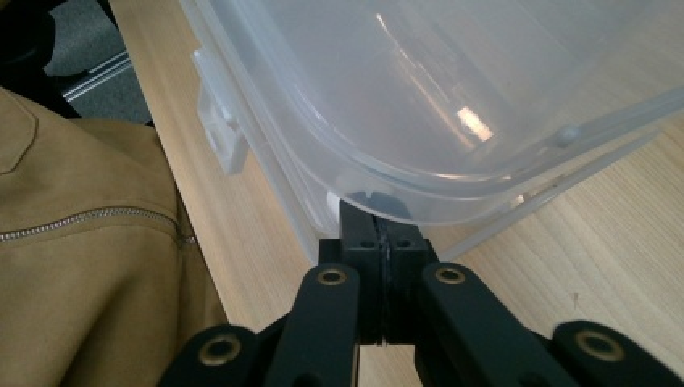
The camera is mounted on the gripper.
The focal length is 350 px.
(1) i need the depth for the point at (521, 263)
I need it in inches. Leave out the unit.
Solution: 9.4
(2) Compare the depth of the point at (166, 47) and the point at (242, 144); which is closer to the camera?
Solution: point at (242, 144)
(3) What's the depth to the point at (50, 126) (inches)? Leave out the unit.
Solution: 10.9
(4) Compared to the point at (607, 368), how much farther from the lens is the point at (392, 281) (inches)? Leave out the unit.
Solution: 1.2
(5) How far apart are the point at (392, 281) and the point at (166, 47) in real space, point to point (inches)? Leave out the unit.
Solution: 15.6
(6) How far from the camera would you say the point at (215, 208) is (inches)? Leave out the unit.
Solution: 11.8
